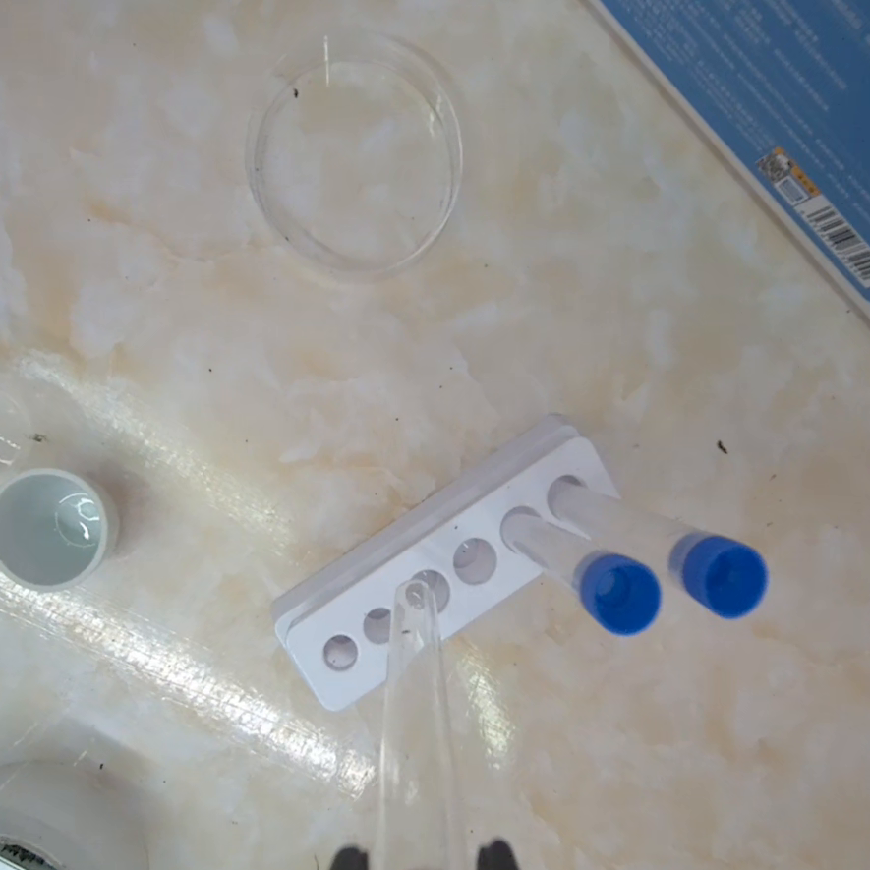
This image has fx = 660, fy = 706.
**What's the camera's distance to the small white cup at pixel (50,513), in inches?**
10.4 inches

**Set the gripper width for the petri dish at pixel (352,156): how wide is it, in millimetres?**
92 millimetres

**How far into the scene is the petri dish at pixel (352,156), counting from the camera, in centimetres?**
28.9 centimetres

